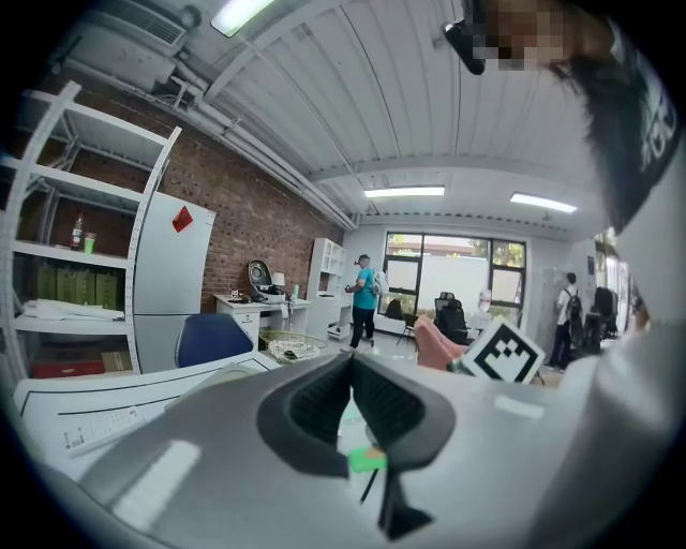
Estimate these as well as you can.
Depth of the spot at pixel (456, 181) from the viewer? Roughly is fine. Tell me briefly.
The camera sees the spot at pixel (456, 181) at a depth of 2.1 metres.
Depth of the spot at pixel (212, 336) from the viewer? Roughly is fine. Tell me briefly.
The camera sees the spot at pixel (212, 336) at a depth of 0.7 metres.
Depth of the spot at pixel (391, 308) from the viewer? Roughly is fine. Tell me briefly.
The camera sees the spot at pixel (391, 308) at a depth of 3.9 metres.
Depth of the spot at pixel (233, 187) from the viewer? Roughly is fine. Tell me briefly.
The camera sees the spot at pixel (233, 187) at a depth of 1.6 metres.
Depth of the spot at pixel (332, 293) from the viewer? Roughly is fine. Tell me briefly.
The camera sees the spot at pixel (332, 293) at a depth of 3.6 metres.
